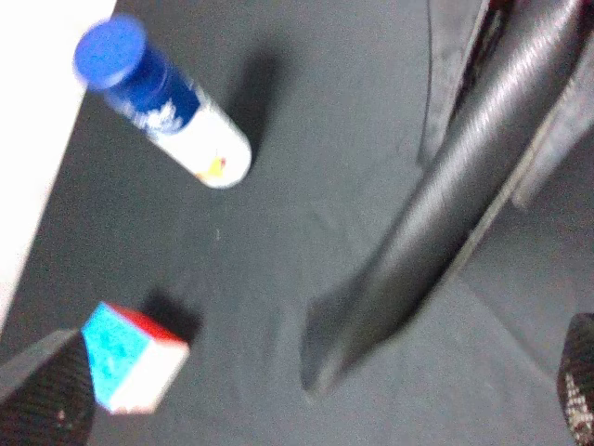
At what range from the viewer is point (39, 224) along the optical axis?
0.56m

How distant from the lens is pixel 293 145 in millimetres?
489

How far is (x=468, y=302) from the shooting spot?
40.7 centimetres

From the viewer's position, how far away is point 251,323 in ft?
1.49

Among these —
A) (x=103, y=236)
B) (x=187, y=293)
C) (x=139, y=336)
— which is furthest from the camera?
(x=103, y=236)

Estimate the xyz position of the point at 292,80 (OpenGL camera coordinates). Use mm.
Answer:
(-3, 126, -510)

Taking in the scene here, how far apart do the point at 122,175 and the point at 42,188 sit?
93mm

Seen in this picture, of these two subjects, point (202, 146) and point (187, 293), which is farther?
point (187, 293)

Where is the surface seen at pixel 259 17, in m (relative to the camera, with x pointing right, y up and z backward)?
(-0.035, 0.194, -0.544)

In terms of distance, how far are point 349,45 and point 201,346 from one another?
288mm

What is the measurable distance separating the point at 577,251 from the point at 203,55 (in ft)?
1.22

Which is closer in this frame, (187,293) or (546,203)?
(546,203)

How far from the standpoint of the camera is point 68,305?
51.4 centimetres

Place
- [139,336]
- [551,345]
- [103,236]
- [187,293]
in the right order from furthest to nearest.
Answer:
[103,236]
[187,293]
[139,336]
[551,345]

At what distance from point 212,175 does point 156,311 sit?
0.13 meters

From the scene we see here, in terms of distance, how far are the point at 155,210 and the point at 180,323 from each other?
0.357 ft

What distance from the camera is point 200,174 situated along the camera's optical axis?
464mm

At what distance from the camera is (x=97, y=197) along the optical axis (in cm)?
54.1

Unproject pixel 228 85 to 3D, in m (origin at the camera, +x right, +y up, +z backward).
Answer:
(-0.063, 0.126, -0.531)

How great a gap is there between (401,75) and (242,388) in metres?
0.29

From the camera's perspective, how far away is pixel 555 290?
1.282ft

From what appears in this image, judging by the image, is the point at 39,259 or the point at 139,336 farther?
the point at 39,259

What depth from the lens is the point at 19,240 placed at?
55.4 centimetres
